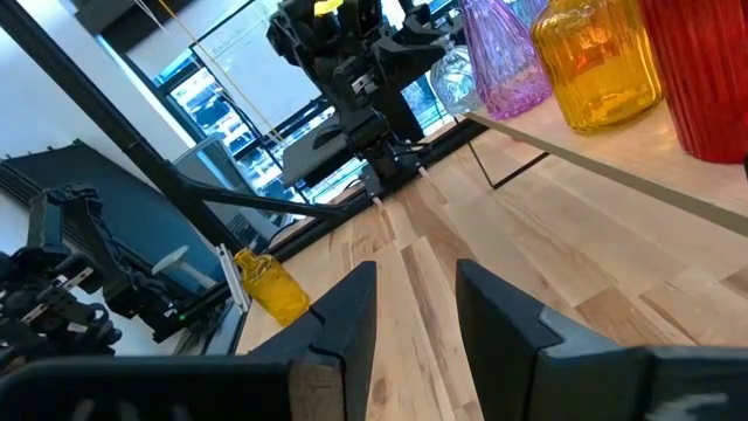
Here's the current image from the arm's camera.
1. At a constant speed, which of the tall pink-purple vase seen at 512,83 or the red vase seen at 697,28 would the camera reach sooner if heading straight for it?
The red vase
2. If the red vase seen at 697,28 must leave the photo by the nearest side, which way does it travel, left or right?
Right
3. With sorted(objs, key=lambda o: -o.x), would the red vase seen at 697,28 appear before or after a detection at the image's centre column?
Before
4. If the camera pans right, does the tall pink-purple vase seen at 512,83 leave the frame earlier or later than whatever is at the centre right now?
Later
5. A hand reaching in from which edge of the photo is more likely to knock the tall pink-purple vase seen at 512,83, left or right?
Right
